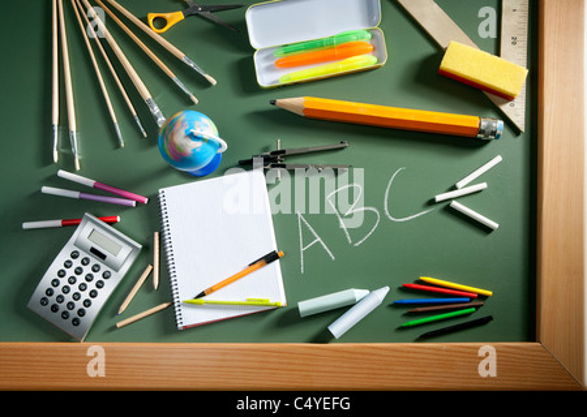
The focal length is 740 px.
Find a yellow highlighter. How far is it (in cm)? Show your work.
Pixel: (330, 68)
Edge pixels: (279, 80), (376, 59)
Size in the image = √((376 - 279)² + (80 - 59)²) = 99 px
Actual size ≈ 14.6 cm
Distance from the camera = focal length · actual size / size in the image = 740 · 14.6 / 99 = 109.1 cm
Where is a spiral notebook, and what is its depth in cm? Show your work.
Pixel: (219, 245)
Edge pixels: (218, 177), (219, 319)
Size in the image = √((219 - 218)² + (319 - 177)²) = 142 px
Actual size ≈ 20.9 cm
Distance from the camera = focal length · actual size / size in the image = 740 · 20.9 / 142 = 108.9 cm
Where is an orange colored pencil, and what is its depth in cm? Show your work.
Pixel: (393, 117)
Edge pixels: (270, 102), (502, 128)
Size in the image = √((502 - 270)² + (128 - 102)²) = 233 px
Actual size ≈ 33.8 cm
Distance from the camera = focal length · actual size / size in the image = 740 · 33.8 / 233 = 107.3 cm
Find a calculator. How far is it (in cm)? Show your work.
Pixel: (84, 276)
Edge pixels: (52, 323), (115, 230)
Size in the image = √((115 - 52)² + (323 - 230)²) = 112 px
Actual size ≈ 16.5 cm
Distance from the camera = focal length · actual size / size in the image = 740 · 16.5 / 112 = 109.0 cm
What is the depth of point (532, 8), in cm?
109.7
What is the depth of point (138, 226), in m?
1.095
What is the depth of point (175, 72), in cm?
111.8
